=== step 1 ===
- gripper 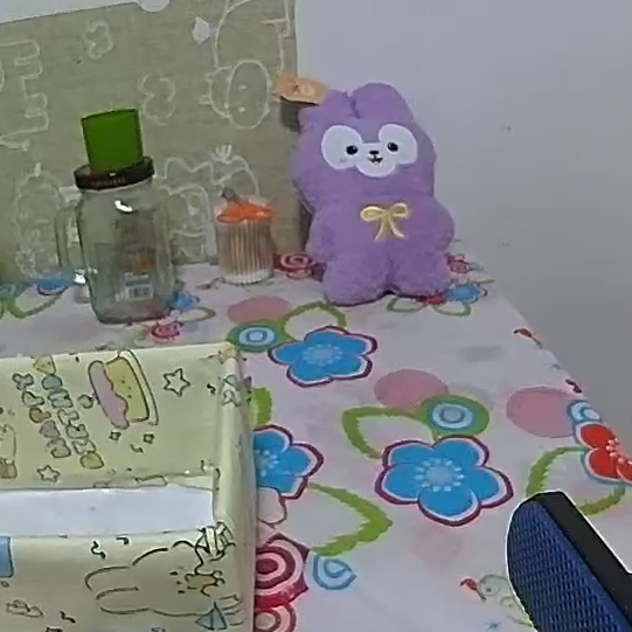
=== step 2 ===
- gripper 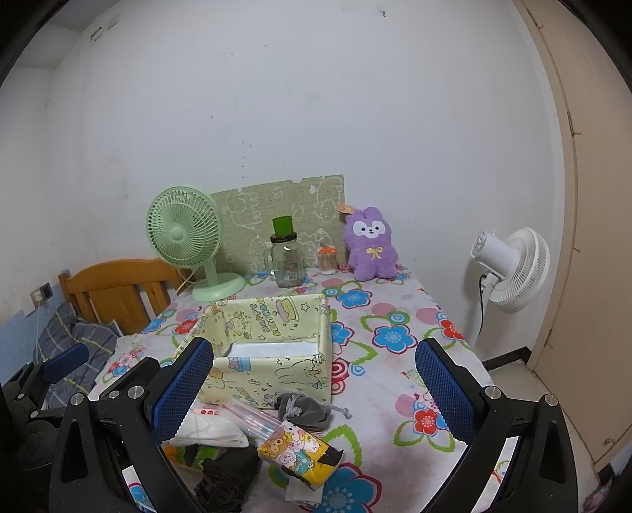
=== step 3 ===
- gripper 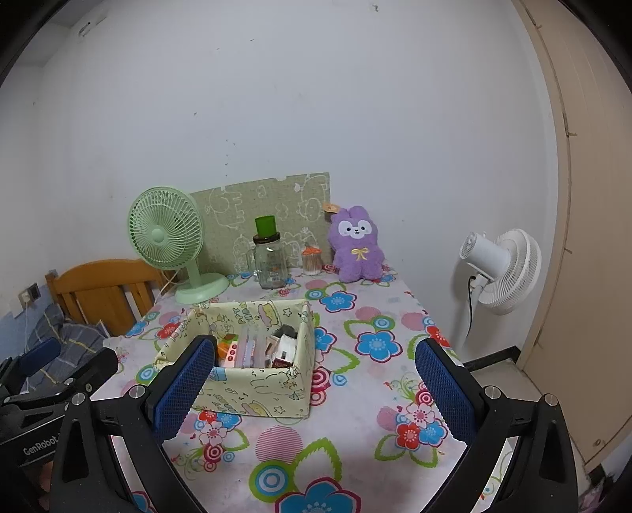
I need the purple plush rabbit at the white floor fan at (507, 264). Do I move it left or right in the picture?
right
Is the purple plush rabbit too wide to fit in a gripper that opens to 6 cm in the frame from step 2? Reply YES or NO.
YES
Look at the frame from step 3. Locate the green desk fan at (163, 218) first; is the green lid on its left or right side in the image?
right
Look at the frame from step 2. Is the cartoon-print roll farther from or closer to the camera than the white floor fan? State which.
closer
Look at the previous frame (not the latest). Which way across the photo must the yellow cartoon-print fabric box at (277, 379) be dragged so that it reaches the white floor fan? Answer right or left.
right
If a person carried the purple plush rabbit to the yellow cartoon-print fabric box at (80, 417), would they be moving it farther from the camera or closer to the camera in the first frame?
closer
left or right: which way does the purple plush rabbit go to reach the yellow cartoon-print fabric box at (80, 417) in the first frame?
left
